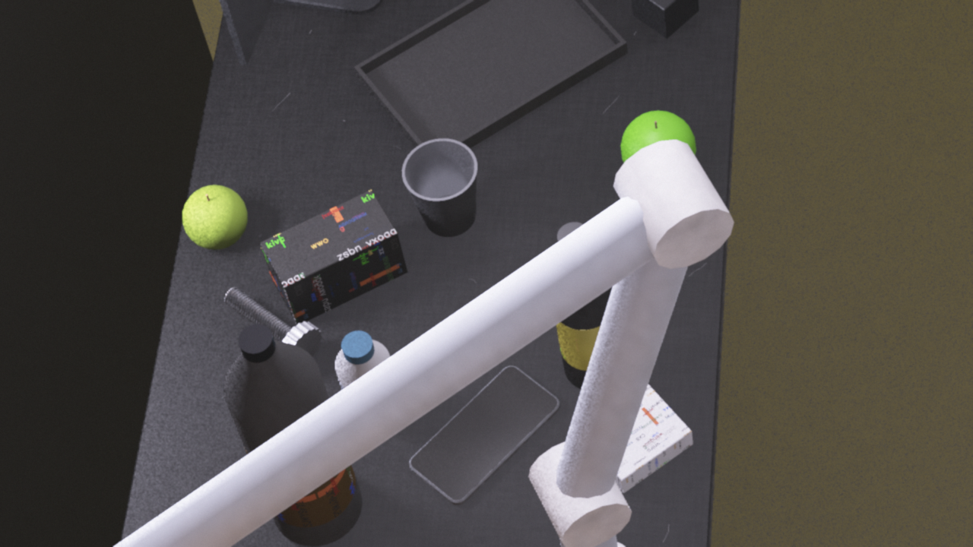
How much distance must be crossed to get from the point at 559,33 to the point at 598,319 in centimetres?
46.2

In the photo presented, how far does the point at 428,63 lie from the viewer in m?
2.72

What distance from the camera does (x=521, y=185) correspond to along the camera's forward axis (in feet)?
8.61

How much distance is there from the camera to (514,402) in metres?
2.48

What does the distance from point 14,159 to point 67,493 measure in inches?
16.86

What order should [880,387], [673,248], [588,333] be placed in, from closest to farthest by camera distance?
[673,248], [588,333], [880,387]

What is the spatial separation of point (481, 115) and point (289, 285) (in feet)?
1.03

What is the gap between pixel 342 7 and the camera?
277.0 centimetres

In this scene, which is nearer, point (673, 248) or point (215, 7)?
point (673, 248)

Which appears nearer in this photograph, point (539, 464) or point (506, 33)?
point (539, 464)

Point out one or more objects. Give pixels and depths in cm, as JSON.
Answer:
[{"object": "box", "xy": [334, 257], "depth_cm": 251.3}, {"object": "bolt", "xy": [278, 327], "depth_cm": 252.4}]

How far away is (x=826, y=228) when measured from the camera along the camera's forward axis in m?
3.57

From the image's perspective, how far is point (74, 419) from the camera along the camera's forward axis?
116.13 inches

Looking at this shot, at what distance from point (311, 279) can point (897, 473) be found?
113.3 cm

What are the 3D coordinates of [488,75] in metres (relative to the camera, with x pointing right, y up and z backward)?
(0.002, 0.211, -2.703)

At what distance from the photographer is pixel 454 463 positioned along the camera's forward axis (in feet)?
8.02

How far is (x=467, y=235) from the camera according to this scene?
259.8 cm

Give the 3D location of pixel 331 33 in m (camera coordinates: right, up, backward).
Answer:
(-0.170, 0.262, -2.764)
